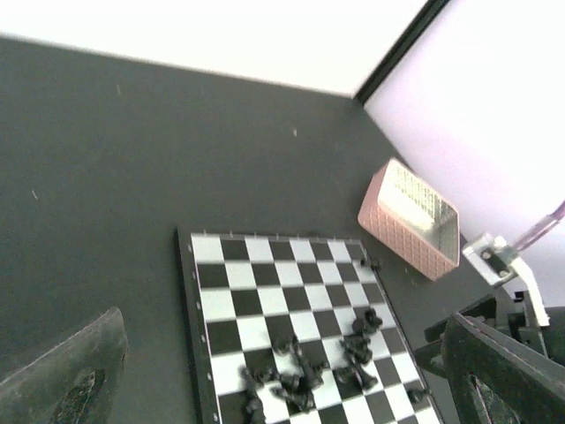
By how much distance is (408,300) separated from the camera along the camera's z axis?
0.513 metres

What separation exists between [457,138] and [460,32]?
22.5 cm

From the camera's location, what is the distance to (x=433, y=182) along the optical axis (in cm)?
82.2

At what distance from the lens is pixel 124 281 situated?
324mm

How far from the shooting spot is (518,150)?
0.684 meters

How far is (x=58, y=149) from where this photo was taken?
371 mm

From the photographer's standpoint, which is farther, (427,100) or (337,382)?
(427,100)

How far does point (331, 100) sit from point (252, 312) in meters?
0.604

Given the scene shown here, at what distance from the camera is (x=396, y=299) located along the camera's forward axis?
502mm

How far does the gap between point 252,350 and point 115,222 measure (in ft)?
0.621

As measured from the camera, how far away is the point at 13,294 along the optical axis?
0.274 metres

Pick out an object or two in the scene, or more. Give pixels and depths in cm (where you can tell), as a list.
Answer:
- pink tray [410, 221]
- board [256, 282]: 37.9 cm

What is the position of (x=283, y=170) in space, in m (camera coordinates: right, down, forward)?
(0.000, -0.071, 0.551)

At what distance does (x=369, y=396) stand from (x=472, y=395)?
322mm

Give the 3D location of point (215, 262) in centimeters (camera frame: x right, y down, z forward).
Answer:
(-7.2, 5.1, 36.8)

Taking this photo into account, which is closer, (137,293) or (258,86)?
(137,293)

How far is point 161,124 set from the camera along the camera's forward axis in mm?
473
